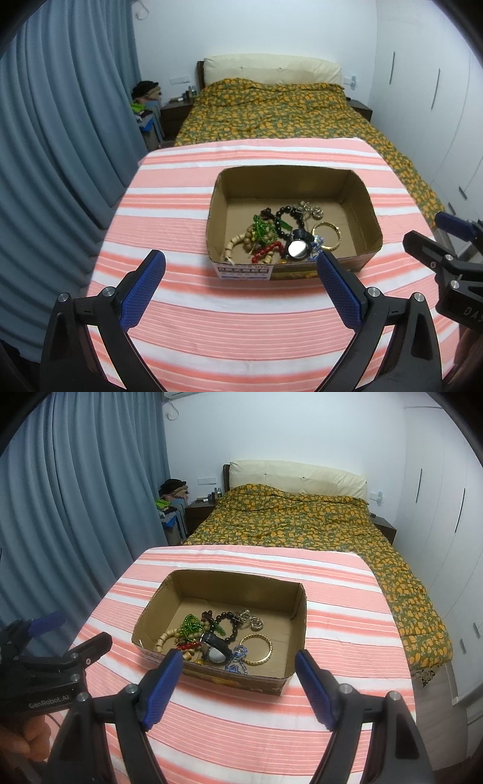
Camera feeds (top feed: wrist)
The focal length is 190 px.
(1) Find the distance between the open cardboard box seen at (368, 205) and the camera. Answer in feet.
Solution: 1
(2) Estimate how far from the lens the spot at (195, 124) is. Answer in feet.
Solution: 5
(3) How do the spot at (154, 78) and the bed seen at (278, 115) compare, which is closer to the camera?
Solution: bed seen at (278, 115)
